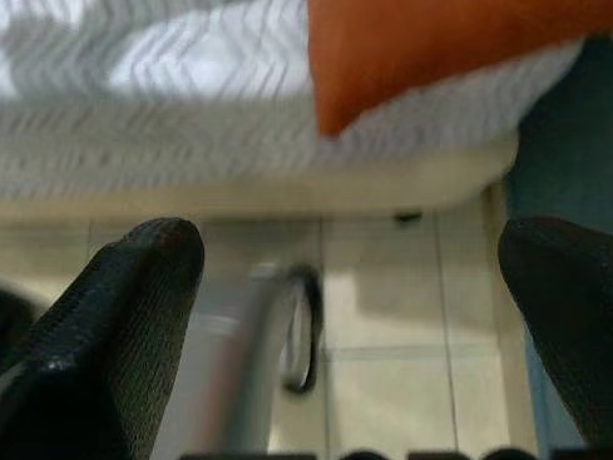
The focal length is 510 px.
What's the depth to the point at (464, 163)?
Around 21.4 inches.

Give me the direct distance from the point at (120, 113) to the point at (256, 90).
Straight line: 4.6 inches.

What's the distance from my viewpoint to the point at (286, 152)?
Roughly 19.1 inches from the viewpoint.

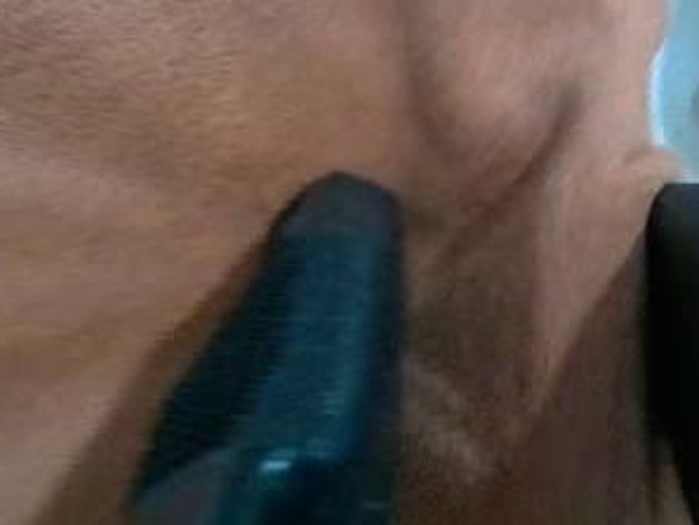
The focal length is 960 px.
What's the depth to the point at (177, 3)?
Around 3.7 inches.

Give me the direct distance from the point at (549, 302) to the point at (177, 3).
Straight line: 1.9 inches.

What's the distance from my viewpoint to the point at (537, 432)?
Roughly 3.5 inches from the viewpoint.

